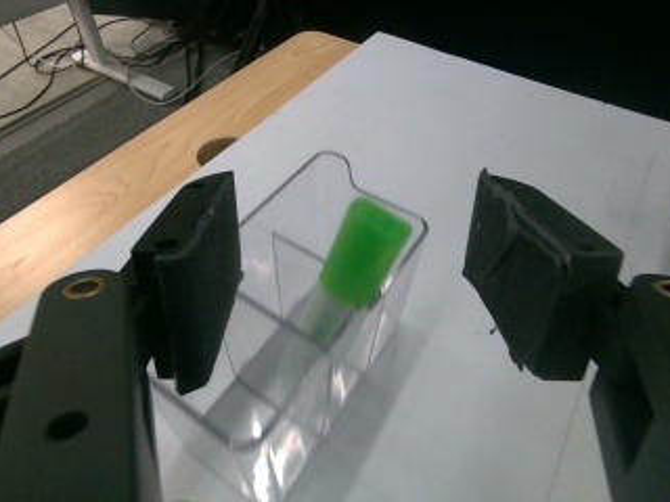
which is nearer, the surface at (363, 314) or the surface at (189, 310)
Looks like the surface at (189, 310).
Estimate how far from the lens the box near (300, 408) is. Measure in centimeters. Roughly is fine.
Its depth is about 15 cm.
Pick the farther one: the surface at (499, 364) or the surface at (220, 139).
The surface at (220, 139) is the farther one.
Find which of the surface at (363, 168) and the surface at (283, 51) lies farther from the camera.
The farther one is the surface at (283, 51).
